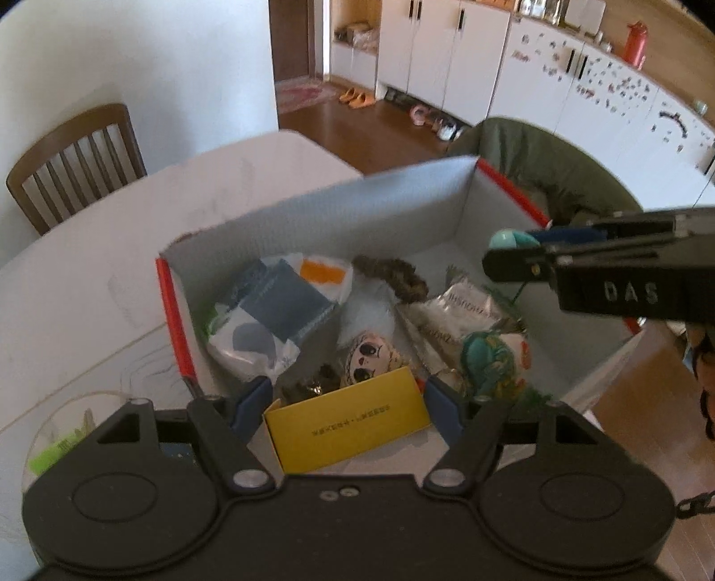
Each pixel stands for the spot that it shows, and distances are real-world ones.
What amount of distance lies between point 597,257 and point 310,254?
0.21 m

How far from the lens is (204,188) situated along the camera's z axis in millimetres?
396

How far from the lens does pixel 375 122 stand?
2.04m

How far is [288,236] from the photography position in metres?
0.24

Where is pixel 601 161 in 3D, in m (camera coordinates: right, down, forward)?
(1.206, -0.691, 1.159)

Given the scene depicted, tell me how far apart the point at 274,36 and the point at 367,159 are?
5.262 ft

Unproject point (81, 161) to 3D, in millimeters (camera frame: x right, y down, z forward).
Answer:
(-826, -437, 694)

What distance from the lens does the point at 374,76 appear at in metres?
2.10

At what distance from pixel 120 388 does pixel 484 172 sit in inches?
15.10

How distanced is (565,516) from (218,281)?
0.788 ft

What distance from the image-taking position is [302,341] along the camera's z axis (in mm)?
217

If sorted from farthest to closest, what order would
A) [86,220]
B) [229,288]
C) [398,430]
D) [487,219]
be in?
[86,220] > [487,219] > [229,288] > [398,430]

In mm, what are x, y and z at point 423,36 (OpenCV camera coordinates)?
(449, -1671, 1547)

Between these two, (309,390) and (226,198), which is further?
(226,198)

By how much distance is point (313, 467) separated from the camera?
12.3cm

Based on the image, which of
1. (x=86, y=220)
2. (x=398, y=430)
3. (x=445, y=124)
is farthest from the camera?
(x=445, y=124)

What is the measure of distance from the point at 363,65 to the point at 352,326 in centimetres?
262.9

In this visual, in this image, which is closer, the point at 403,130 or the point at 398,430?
the point at 398,430

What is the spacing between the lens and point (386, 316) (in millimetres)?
270

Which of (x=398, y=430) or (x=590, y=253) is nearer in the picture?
(x=590, y=253)

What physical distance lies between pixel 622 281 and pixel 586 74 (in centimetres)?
169.8

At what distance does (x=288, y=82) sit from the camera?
2.45 metres

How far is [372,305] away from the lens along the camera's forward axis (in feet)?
0.89
